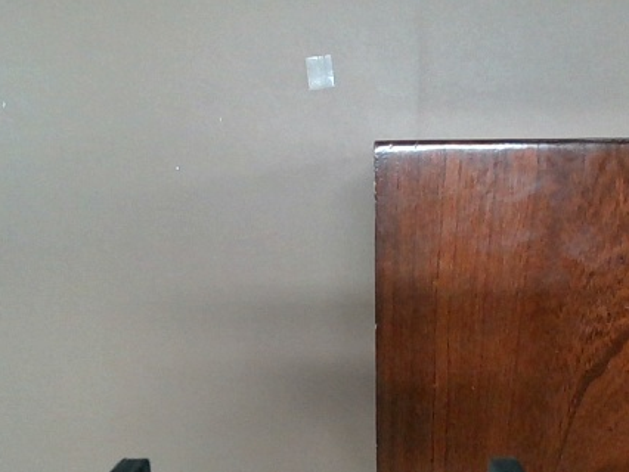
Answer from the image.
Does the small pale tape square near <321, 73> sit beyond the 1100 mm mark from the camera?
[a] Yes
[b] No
b
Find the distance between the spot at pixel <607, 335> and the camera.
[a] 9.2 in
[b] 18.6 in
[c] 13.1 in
c
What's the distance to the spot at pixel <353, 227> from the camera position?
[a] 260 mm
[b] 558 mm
b
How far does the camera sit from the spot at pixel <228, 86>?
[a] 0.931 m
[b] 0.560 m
b
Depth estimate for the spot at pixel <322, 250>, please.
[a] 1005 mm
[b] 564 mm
b
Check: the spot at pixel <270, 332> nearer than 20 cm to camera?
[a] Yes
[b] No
b
